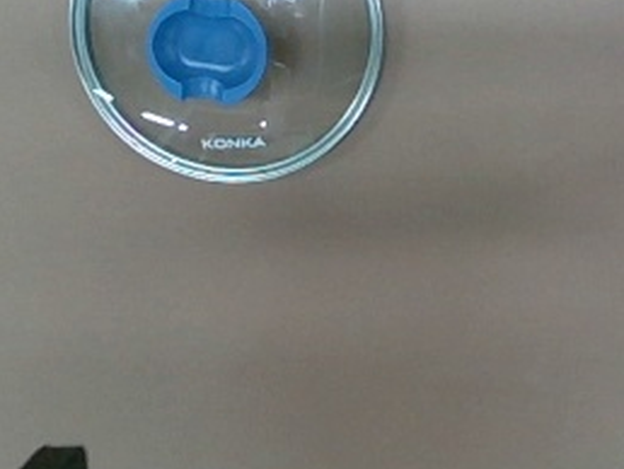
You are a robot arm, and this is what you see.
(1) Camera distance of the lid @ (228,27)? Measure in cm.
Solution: 46.7
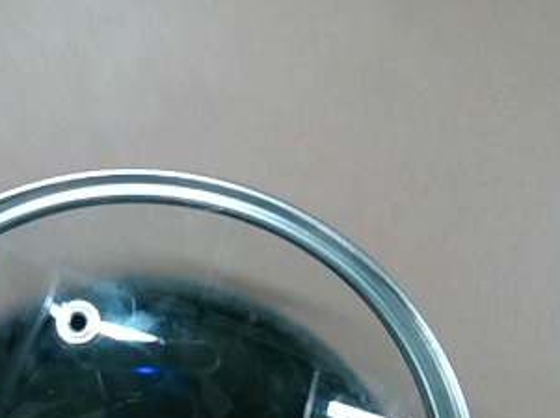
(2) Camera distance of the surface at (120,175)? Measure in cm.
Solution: 17.1
